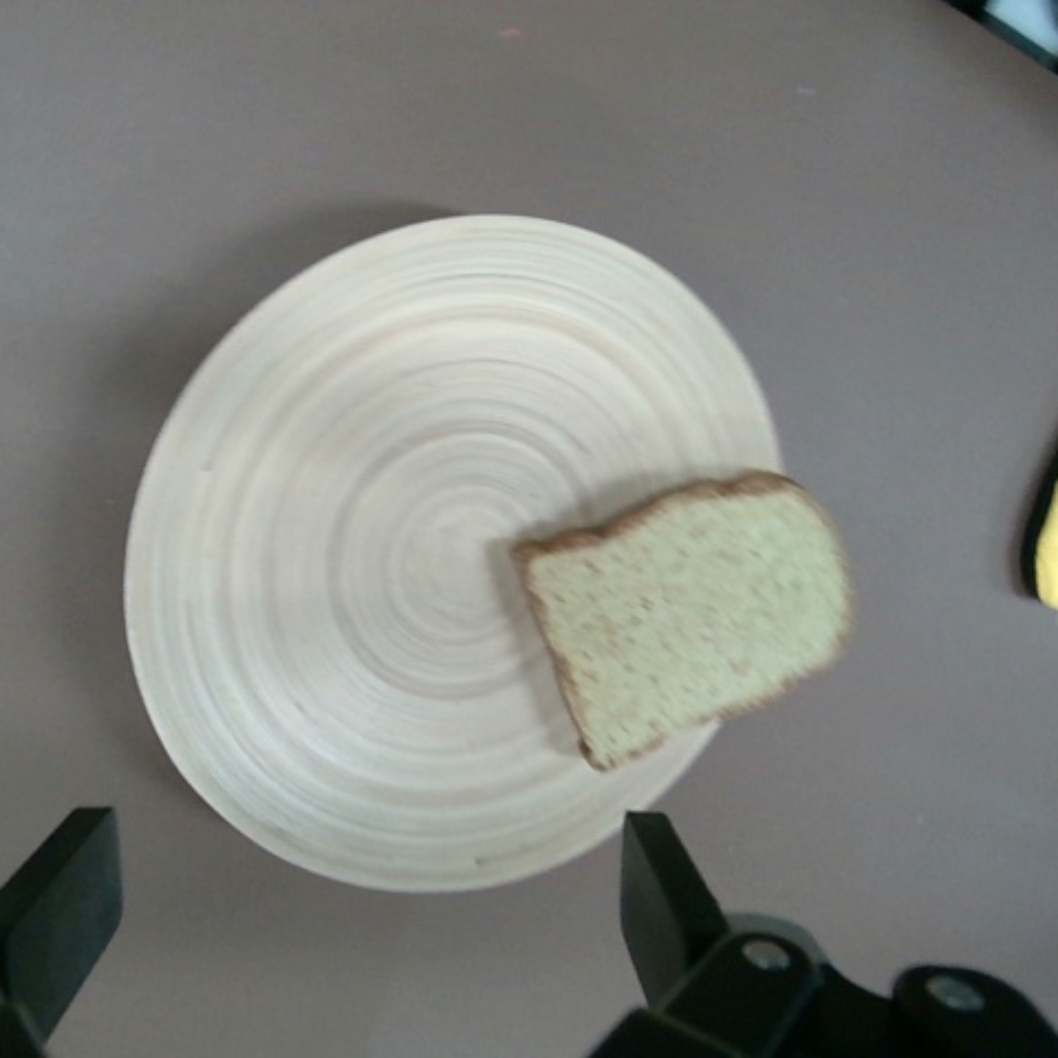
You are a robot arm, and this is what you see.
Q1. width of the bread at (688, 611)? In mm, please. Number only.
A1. 143

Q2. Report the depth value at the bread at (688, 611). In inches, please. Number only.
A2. 15.8

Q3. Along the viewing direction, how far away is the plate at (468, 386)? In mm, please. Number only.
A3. 375

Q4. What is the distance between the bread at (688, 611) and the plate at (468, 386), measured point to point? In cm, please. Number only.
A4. 14.8

